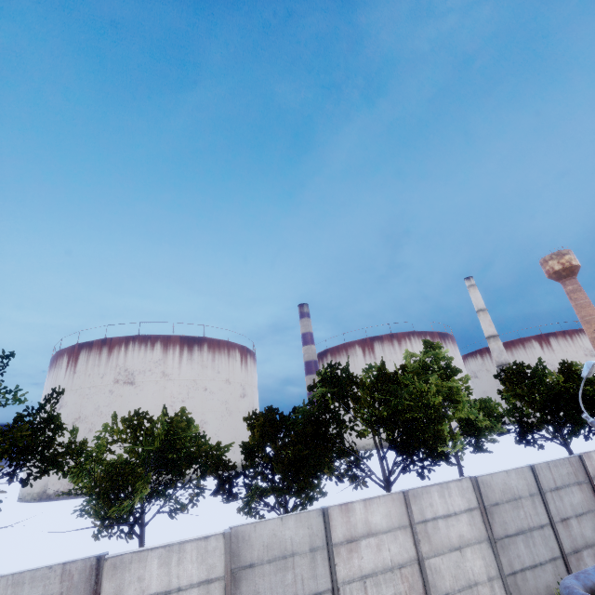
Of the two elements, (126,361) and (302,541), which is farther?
(126,361)

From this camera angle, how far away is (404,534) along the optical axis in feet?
30.7

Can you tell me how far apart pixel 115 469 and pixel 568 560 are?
16457 millimetres

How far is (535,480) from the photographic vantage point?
11.4 metres

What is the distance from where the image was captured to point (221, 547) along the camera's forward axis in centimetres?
771

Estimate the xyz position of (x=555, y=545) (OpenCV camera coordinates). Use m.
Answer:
(9.19, 8.83, 10.60)

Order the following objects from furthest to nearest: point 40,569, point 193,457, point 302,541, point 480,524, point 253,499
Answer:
point 193,457 > point 253,499 > point 480,524 > point 302,541 > point 40,569

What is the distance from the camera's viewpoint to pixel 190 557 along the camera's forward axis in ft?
24.4

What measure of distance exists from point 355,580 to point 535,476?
816cm

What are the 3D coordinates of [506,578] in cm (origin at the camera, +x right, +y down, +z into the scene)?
(676, 911, 963)

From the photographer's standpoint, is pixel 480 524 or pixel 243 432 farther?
pixel 243 432

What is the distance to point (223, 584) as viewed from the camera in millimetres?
7449

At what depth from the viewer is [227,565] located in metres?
7.57

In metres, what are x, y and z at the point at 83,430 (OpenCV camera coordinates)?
(-43.02, 26.78, 59.72)

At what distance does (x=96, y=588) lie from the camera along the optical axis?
270 inches

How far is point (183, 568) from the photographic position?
7.33 meters

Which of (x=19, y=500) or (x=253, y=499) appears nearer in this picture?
(x=253, y=499)

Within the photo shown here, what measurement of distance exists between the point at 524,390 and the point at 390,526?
15248 millimetres

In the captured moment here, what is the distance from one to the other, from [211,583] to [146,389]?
215 ft

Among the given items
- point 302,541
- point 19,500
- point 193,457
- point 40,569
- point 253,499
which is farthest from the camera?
point 19,500

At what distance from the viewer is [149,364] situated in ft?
217

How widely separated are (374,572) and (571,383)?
62.2 feet

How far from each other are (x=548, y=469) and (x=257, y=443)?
1174 cm
